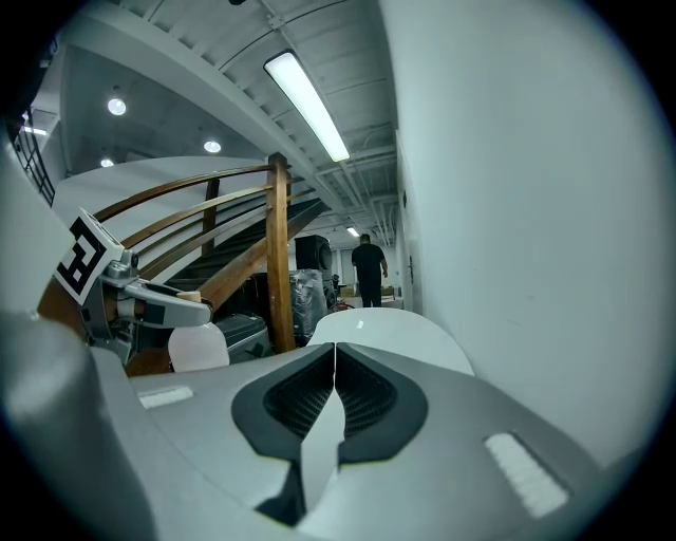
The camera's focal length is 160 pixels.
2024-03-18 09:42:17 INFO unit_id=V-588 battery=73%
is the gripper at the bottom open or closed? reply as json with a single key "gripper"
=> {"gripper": "closed"}
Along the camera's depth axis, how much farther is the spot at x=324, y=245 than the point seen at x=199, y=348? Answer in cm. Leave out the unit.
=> 269
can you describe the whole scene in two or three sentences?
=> it's a fisheye view of an indoor space with a wooden-railed staircase on the left, a plain white wall on the right and a long bright light on the ceiling. a person dressed in black is further back, near some clutter and a black boxy object. dark gripper fingers are in the foreground, and another gripper-like device with a black-and-white square marker is at the left.
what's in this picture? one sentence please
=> a wrist or gripper camera looks past a pair of dark gripper fingers into an indoor space with a wooden staircase on the left, a white wall on the right and a person in black in the background.
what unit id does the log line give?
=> V-588
